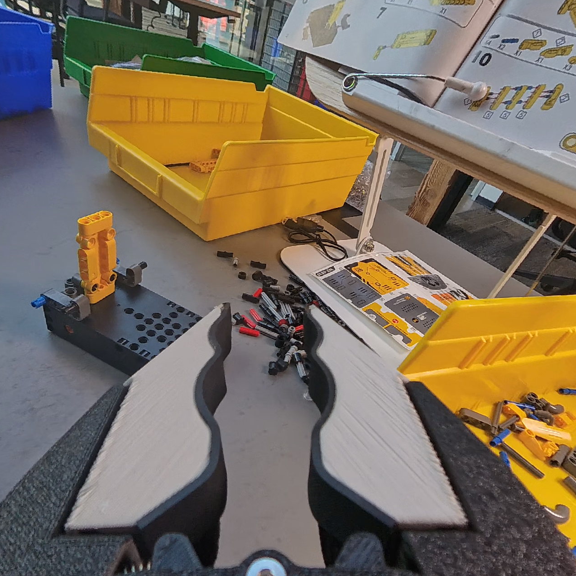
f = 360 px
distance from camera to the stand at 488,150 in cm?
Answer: 25.2 centimeters
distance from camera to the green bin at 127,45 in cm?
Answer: 71.7 centimeters
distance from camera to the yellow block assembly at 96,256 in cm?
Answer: 22.4 centimeters
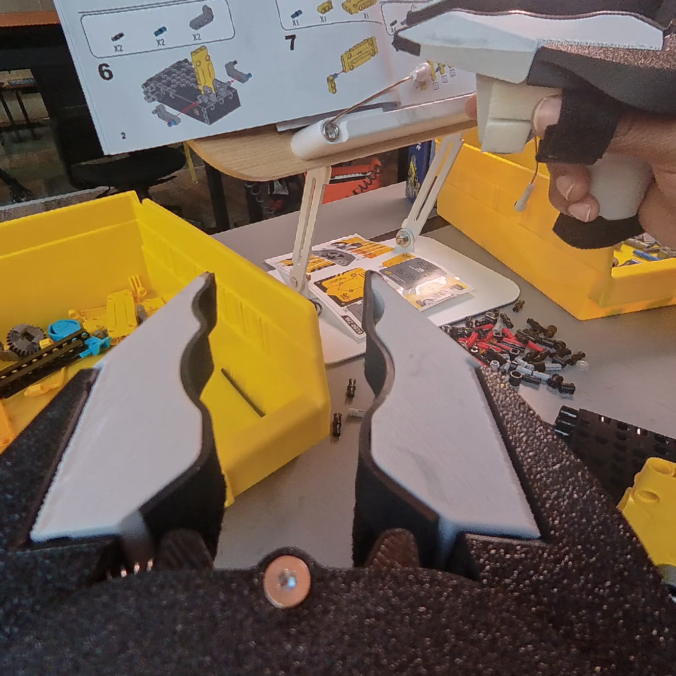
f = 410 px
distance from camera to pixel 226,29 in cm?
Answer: 19.8 centimeters
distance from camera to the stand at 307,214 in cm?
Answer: 31.9 centimeters
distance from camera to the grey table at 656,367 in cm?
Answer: 31.3 centimeters
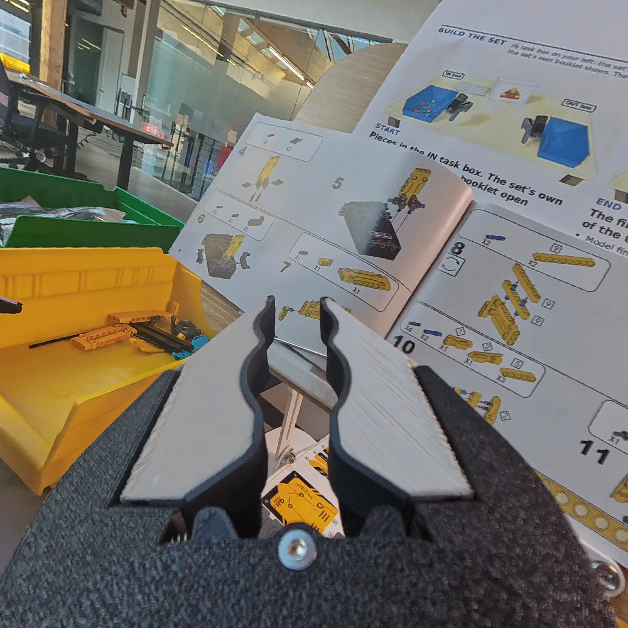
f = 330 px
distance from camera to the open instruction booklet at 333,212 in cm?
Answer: 20.3 centimeters
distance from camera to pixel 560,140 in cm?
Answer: 19.8 centimeters
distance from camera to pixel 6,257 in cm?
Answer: 30.3 centimeters
